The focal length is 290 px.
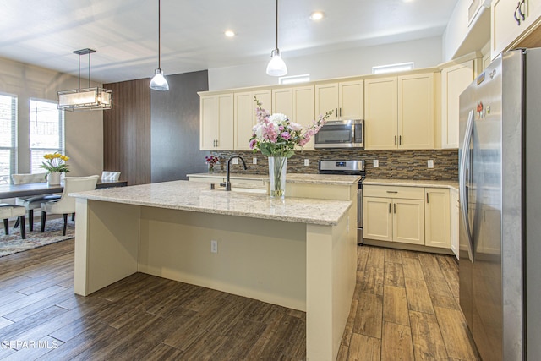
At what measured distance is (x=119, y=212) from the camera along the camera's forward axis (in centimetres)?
266

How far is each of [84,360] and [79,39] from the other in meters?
4.32

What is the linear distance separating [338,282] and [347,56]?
12.6ft

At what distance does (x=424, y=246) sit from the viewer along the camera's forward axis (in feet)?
11.9

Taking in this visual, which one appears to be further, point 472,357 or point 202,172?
point 202,172

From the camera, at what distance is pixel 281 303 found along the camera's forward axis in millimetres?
2266

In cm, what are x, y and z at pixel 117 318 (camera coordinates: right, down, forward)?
(-111, 100, 208)

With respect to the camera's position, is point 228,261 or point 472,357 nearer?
point 472,357

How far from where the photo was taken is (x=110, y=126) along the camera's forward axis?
6566 mm

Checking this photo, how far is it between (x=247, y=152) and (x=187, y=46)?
1.98 meters

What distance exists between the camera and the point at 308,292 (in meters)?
1.57

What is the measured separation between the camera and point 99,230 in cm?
249

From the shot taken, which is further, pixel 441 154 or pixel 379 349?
pixel 441 154

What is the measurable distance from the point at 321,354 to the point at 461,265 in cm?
121

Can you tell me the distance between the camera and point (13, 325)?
6.47 ft

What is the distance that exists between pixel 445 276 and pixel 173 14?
422 cm

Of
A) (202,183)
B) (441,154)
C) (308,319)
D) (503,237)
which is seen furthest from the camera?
(441,154)

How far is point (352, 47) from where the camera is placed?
4.39m

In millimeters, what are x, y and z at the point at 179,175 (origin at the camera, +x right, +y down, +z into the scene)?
(-1840, -103, 5770)

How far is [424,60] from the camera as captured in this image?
4055 mm

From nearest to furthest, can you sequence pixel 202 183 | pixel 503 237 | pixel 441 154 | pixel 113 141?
1. pixel 503 237
2. pixel 202 183
3. pixel 441 154
4. pixel 113 141

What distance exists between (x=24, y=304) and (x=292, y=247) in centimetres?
216

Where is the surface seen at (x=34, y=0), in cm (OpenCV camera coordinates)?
(-260, -198, 314)
